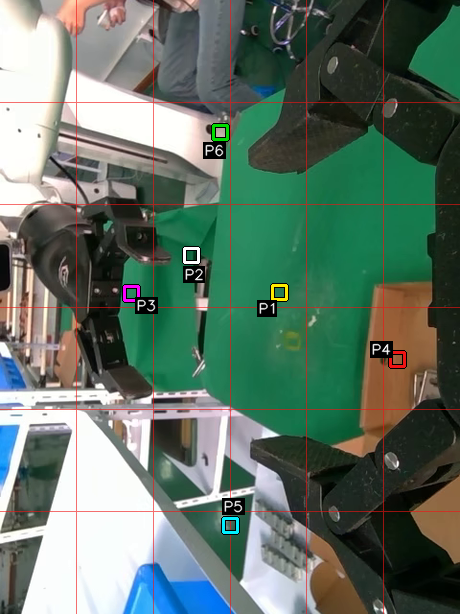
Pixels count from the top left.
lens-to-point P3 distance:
1.37 m.
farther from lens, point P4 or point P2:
Point P2.
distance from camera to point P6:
1.98 m.
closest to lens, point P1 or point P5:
Point P1.
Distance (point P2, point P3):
0.23 m.
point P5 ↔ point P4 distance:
1.97 m.
